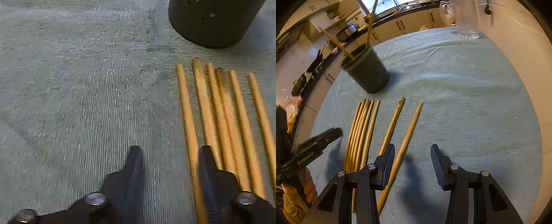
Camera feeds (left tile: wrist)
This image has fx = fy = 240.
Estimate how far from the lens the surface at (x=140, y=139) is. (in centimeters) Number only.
14.5

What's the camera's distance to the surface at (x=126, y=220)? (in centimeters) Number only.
7.9

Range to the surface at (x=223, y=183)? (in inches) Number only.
3.3

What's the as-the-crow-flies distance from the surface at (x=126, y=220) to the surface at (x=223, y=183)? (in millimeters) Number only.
39

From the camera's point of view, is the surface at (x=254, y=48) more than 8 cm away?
yes

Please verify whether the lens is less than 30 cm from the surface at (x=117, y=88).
yes

